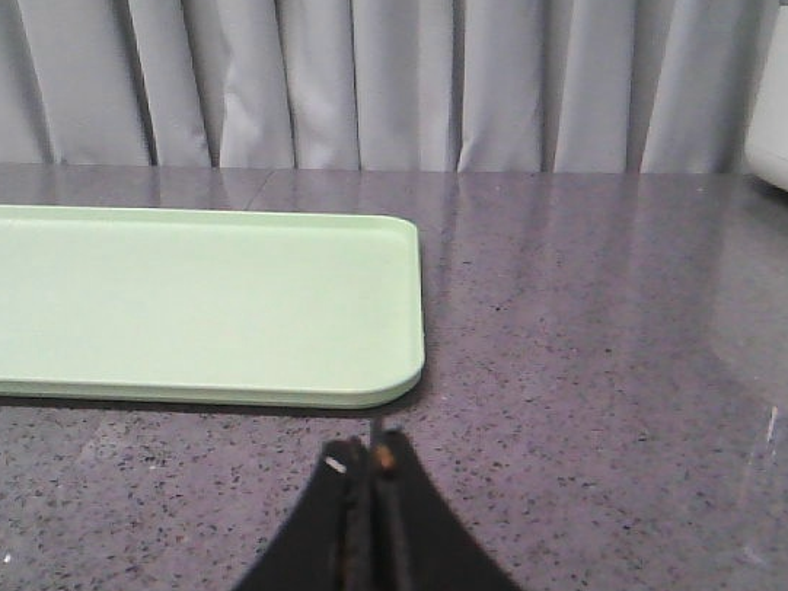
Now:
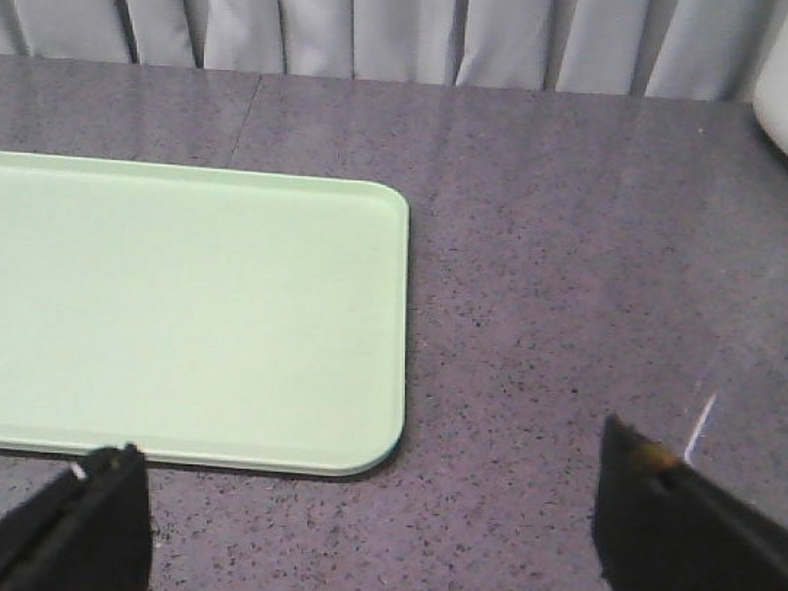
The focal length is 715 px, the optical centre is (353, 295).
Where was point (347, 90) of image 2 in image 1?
[354, 176]
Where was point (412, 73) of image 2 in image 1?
[416, 161]
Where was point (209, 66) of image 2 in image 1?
[224, 165]
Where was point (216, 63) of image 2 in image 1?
[230, 161]
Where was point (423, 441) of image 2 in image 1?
[447, 388]
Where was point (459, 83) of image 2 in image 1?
[461, 169]
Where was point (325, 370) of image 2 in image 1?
[338, 339]
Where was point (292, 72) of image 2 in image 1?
[302, 166]
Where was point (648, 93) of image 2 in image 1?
[644, 170]
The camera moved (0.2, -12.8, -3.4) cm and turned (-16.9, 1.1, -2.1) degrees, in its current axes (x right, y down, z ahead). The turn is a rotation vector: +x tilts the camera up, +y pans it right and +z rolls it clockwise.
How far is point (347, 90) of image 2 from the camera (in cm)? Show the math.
Match in image 1: (354, 176)
Lens distortion: small
With the camera's turn undone = (354, 176) rotated by (16.9, -1.1, 2.1) degrees = (349, -59)
Disparity in y = -59 - 90 = -149 px
Pixels from centre = -59 - 295 = -354 px
Depth = (focal length * move down - pixels from centre * move ahead) / disparity = (715 * (-12.8) - (-354) * (-3.4)) / (-149) = (-9152 - 1203.6) / (-149) = -10355.6 / (-149) = 69.5 cm
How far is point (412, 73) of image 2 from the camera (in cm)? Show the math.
Match in image 1: (416, 161)
Lens distortion: small
With the camera's turn undone = (416, 161) rotated by (16.9, -1.1, 2.1) degrees = (418, -74)
Disparity in y = -74 - 73 = -147 px
Pixels from centre = -74 - 295 = -369 px
Depth = (focal length * move down - pixels from centre * move ahead) / disparity = (715 * (-12.8) - (-369) * (-3.4)) / (-147) = (-9152 - 1254.6) / (-147) = -10406.6 / (-147) = 70.8 cm
